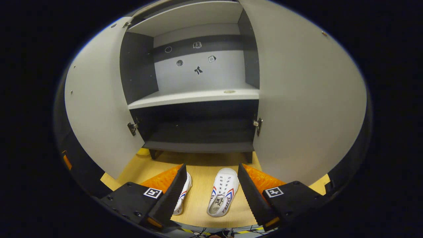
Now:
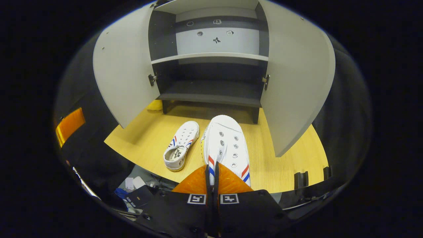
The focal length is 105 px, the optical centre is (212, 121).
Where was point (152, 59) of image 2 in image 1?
[128, 102]
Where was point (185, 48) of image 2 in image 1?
[166, 83]
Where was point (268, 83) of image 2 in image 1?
[261, 129]
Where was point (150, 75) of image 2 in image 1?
[129, 124]
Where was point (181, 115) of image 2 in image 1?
[171, 162]
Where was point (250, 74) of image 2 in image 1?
[238, 107]
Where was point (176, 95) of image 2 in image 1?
[161, 144]
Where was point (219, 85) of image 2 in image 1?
[206, 125]
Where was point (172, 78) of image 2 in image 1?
[155, 120]
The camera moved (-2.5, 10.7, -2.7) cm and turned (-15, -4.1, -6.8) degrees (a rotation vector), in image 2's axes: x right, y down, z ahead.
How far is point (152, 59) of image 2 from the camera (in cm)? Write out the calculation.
Same point in image 1: (128, 102)
Lens distortion: too large to triangulate
Depth by eye ~ 33.0 cm
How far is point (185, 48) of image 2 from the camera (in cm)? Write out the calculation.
Same point in image 1: (166, 83)
Lens distortion: too large to triangulate
Depth by eye ~ 49.0 cm
